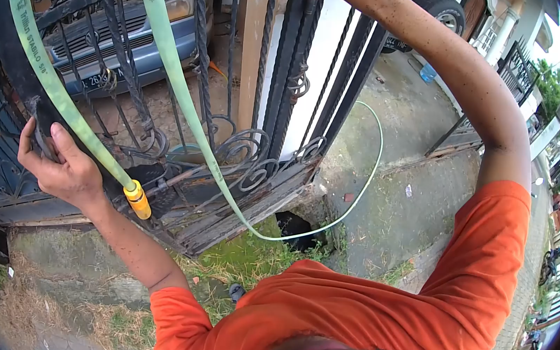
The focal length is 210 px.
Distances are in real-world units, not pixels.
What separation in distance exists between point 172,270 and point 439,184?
265.4 cm

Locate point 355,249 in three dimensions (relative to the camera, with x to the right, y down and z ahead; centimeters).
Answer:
(59.8, 58.9, 155.2)

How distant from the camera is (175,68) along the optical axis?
199 millimetres

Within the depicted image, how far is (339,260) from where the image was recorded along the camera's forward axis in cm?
149.6

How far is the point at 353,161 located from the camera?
1.75 metres

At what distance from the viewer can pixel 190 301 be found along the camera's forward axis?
293 mm

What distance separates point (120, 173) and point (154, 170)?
5.35 inches

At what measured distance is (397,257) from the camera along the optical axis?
1.60 meters

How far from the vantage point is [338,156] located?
171.9cm

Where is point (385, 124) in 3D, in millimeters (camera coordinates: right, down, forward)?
(1108, -512, 1994)

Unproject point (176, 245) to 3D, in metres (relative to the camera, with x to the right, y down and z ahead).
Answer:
(-0.383, 0.268, 0.705)

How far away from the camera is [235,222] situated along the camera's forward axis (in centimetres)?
103.2

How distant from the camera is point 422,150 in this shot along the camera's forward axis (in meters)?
2.08

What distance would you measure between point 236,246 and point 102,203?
1360 millimetres

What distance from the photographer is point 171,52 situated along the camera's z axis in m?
0.18
